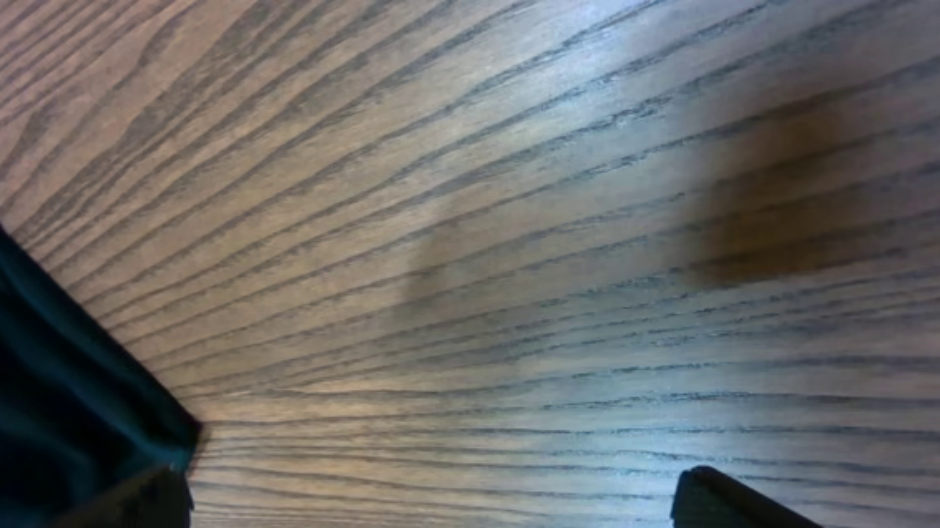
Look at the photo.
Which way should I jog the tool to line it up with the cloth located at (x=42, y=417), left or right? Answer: Looks like left.
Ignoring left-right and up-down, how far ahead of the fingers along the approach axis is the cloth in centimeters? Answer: Around 9.9 cm to go.
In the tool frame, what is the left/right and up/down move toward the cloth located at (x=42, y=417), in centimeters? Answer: The gripper should go 15.4 cm left and 6.0 cm down.
